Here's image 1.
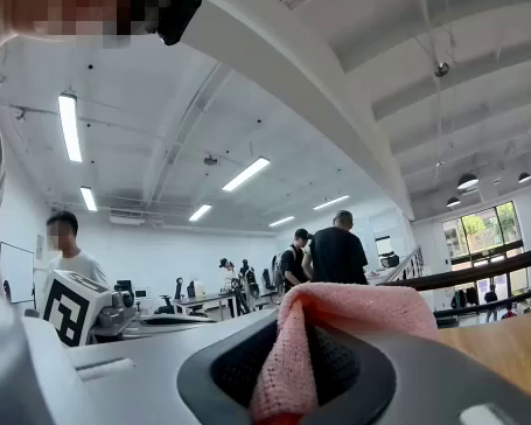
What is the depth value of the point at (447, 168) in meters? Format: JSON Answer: {"result_m": 4.34}
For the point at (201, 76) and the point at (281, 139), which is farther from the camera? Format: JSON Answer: {"result": "point at (281, 139)"}
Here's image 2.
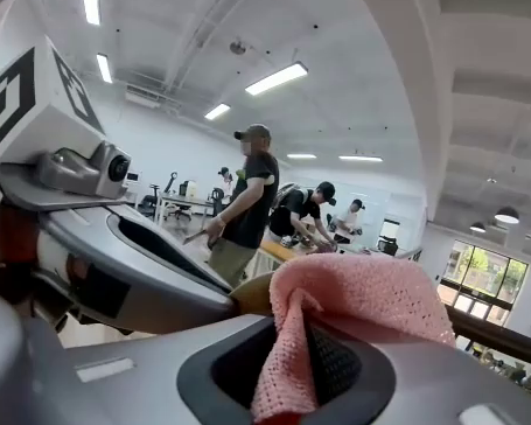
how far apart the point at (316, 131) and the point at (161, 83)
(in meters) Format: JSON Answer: {"result_m": 5.03}
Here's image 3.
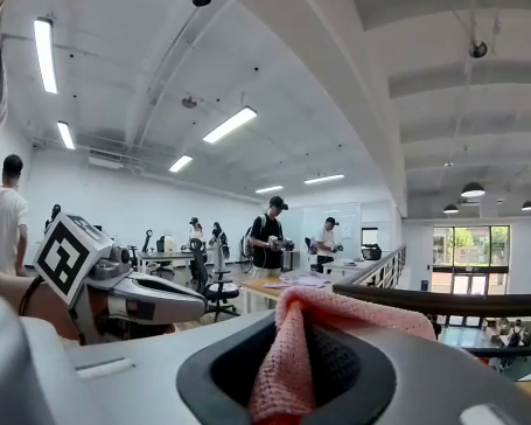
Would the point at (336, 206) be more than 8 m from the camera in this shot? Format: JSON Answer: {"result": false}
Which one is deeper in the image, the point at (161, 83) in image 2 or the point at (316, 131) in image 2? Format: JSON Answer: {"result": "point at (316, 131) in image 2"}
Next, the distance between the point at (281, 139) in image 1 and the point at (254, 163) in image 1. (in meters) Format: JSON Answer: {"result_m": 1.27}
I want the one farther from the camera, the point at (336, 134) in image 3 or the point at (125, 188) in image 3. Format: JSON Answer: {"result": "point at (125, 188) in image 3"}
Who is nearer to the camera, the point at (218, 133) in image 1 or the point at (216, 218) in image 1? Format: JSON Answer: {"result": "point at (218, 133) in image 1"}
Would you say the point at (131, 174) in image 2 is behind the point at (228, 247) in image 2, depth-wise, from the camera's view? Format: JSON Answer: {"result": true}
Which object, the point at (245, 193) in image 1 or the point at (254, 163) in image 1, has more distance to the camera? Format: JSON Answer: {"result": "point at (245, 193) in image 1"}
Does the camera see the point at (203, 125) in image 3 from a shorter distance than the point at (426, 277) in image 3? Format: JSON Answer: {"result": true}
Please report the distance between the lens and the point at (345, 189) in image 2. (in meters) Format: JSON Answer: {"result_m": 5.80}
